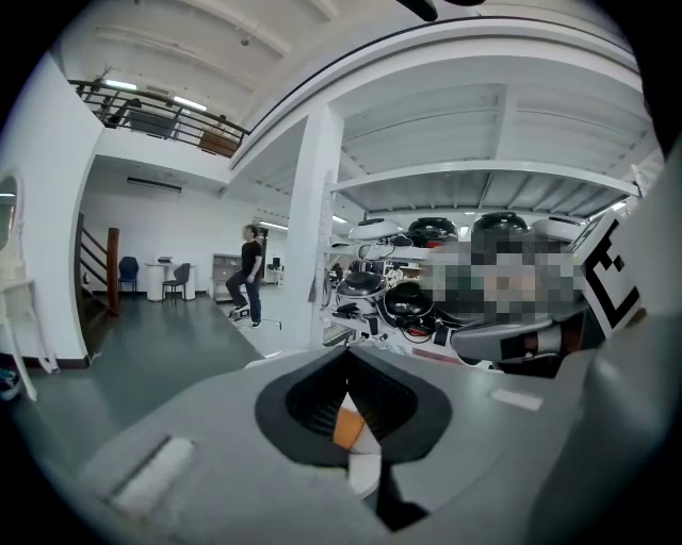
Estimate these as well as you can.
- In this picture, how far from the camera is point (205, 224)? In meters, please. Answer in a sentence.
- Point (205, 224) sits 2.939 meters from the camera.
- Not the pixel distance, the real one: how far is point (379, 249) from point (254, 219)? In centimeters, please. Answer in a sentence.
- Taking depth into account, point (379, 249) and point (254, 219) are 455.8 centimeters apart.
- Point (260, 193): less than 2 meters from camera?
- No
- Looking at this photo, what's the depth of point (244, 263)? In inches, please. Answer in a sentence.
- Point (244, 263) appears at a camera distance of 97.1 inches.
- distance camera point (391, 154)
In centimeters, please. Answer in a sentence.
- Point (391, 154) sits 184.3 centimeters from the camera.
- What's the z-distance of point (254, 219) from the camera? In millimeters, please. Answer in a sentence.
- The distance from the camera to point (254, 219) is 4180 millimeters.
